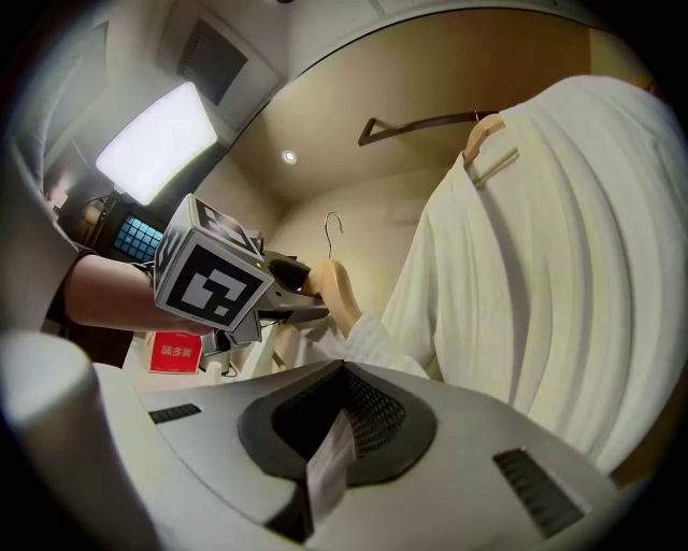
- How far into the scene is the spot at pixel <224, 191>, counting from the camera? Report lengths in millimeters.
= 797
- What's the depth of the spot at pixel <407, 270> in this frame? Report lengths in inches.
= 12.4
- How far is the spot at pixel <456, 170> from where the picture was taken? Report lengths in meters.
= 0.267
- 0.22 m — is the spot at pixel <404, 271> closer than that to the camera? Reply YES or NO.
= NO
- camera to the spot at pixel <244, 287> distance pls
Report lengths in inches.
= 3.9
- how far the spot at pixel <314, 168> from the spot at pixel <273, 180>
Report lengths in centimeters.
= 34.0
